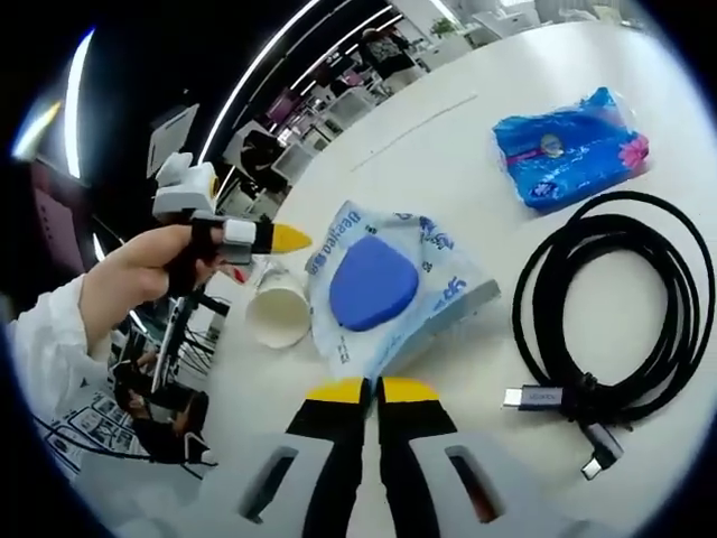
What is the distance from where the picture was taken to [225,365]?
390 millimetres

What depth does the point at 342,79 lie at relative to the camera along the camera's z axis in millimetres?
2379

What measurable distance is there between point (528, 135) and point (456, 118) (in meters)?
0.196

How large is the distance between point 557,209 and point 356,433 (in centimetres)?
16.4

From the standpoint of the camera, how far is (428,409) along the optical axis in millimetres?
76

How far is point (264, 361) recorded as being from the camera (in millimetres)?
273

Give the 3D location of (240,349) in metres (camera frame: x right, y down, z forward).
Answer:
(-0.235, 0.137, 0.367)

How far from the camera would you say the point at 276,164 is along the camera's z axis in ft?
8.112

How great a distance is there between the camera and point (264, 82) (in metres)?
3.539

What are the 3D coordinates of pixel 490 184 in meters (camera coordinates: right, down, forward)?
(0.099, -0.073, 0.168)

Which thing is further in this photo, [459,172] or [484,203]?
[459,172]

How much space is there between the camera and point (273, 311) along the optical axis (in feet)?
0.729

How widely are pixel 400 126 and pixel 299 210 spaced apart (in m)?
0.324

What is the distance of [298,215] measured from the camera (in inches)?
21.47

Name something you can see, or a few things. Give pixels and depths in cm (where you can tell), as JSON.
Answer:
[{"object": "counter", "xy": [471, 135], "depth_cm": 22.5}, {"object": "black cable", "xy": [605, 324]}, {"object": "blue packet", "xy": [571, 146]}, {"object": "white pouch", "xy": [392, 288]}, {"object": "paper cup", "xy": [277, 318], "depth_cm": 22.6}]

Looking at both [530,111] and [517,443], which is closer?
[517,443]

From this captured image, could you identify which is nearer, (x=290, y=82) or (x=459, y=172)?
(x=459, y=172)

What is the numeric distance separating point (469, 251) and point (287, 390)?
0.209 meters
